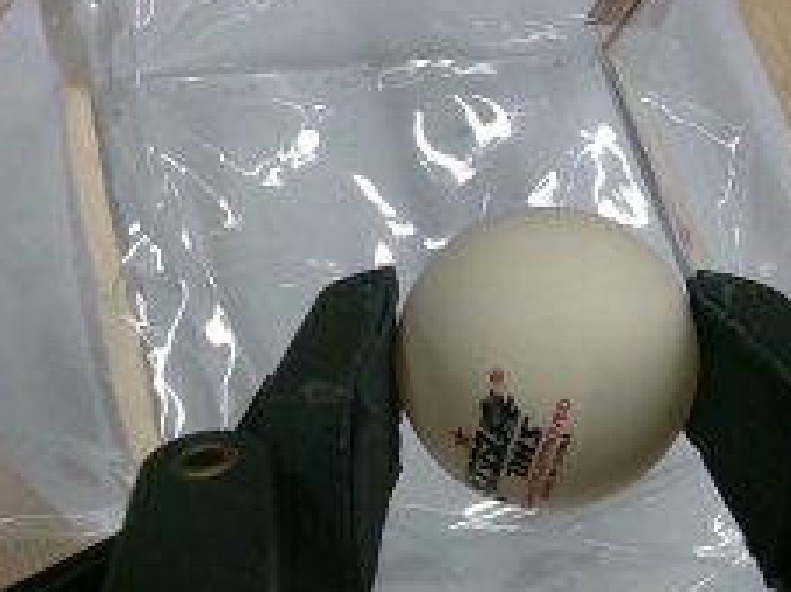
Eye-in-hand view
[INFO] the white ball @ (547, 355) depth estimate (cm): 7.3
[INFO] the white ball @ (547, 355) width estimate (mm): 33
